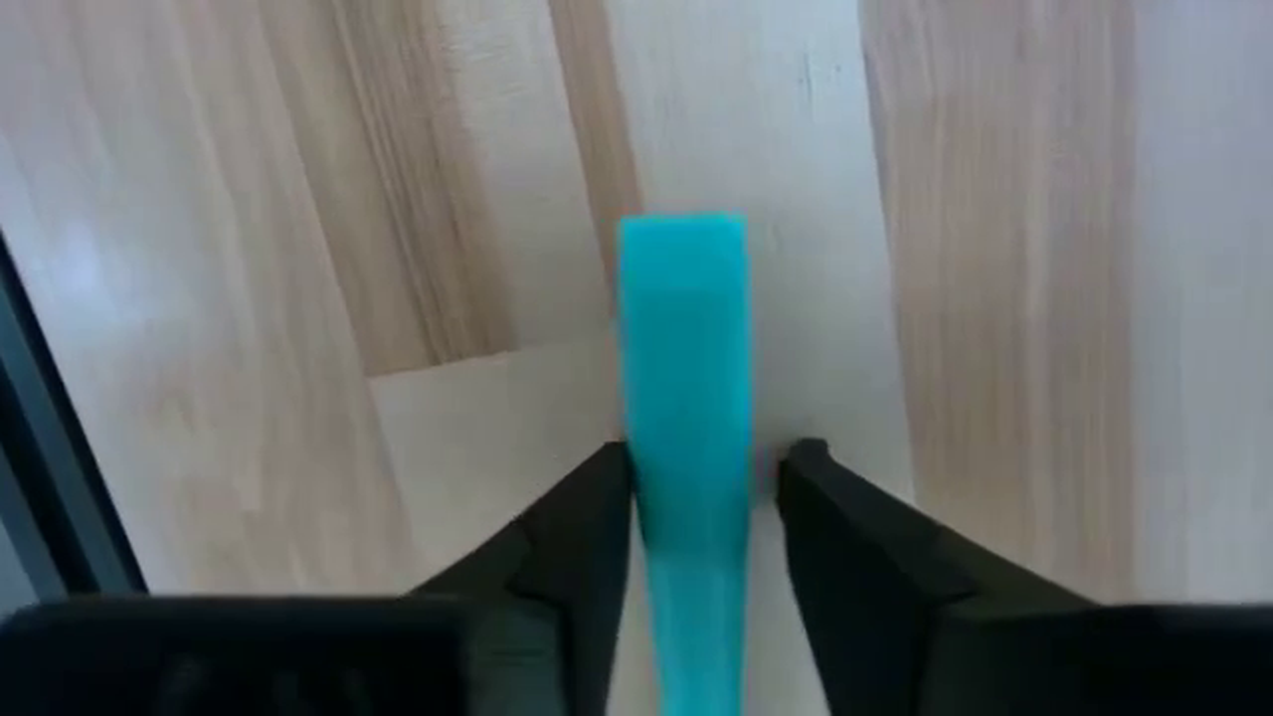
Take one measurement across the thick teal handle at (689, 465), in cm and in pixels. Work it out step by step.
True size ≈ 1.6 cm
Opposite edges: (635, 467), (748, 464)
Size in pixels = √((748 − 635)² + (467 − 464)²) = 113 px
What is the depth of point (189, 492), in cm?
10.8
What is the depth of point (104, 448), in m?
0.106
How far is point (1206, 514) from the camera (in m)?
0.103
